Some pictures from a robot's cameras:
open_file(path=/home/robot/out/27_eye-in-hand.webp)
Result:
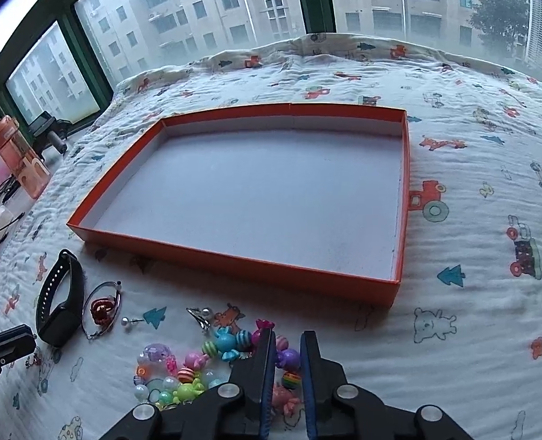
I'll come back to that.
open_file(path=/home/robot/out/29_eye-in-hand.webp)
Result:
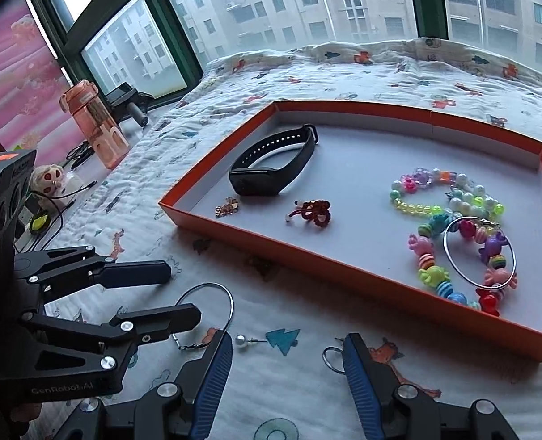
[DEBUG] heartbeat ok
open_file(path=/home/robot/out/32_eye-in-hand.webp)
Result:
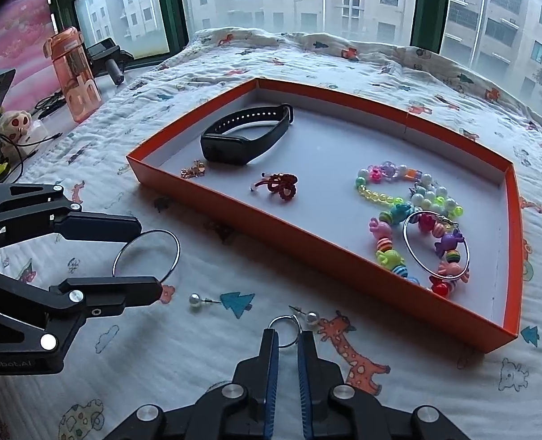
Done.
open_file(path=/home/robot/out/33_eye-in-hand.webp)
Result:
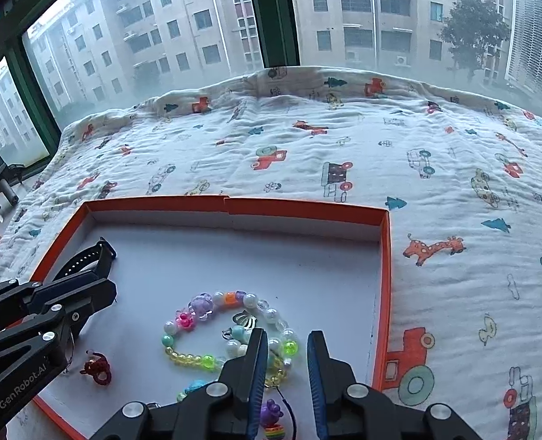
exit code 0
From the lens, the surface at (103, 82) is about 46.4 centimeters away.
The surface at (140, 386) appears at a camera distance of 13.6 centimeters.
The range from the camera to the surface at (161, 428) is 5.7 centimeters.
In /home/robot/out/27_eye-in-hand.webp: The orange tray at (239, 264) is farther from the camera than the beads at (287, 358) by 3.0 centimeters.
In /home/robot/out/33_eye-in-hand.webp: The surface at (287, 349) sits 13.2 centimeters from the camera.
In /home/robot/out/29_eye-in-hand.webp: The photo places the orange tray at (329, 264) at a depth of 13.4 centimeters.
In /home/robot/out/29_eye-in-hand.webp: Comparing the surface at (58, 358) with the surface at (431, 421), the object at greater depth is the surface at (58, 358).
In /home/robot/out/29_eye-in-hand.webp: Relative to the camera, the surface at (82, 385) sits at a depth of 8.4 centimeters.
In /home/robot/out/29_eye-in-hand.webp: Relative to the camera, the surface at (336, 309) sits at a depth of 14.4 centimeters.
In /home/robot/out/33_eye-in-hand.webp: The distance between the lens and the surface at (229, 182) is 27.1 centimeters.
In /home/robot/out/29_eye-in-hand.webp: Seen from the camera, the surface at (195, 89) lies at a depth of 57.2 centimeters.
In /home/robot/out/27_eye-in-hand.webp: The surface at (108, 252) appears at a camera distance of 22.8 centimeters.
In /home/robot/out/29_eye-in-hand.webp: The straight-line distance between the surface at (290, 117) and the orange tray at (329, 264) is 23.7 centimeters.
